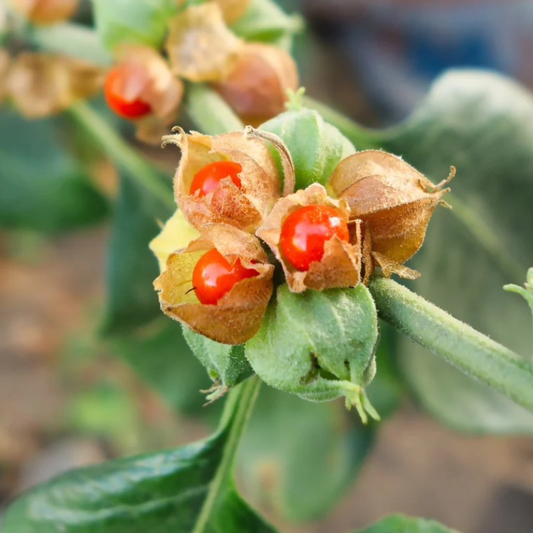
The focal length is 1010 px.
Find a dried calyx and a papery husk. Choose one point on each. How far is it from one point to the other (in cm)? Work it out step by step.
Dried calyx: at (231, 187), depth ≈ 11.9 cm
Papery husk: at (388, 204), depth ≈ 11.9 cm
Offset across the image ≈ 1.9 cm
Depth offset = 11.9 - 11.9 = 0.0 cm
Distance = √(offset across the image² + depth offset²) = √(1.9² + 0.0²) = 1.9 cm
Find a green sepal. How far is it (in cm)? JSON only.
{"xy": [318, 344], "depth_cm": 11.4}
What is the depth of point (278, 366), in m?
0.117
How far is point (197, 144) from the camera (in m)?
0.125
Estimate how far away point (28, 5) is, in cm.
17.9
